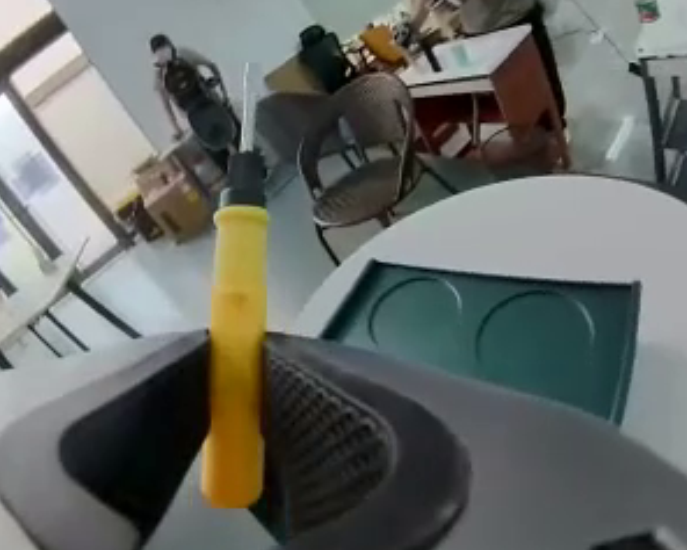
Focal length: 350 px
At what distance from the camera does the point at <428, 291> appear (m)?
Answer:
0.350 m
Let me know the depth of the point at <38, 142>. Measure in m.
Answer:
2.742 m
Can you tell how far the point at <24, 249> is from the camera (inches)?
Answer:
120.4 in
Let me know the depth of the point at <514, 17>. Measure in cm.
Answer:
139.4 cm
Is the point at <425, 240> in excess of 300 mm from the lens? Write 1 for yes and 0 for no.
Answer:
1
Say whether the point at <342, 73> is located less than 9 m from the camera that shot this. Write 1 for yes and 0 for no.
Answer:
1
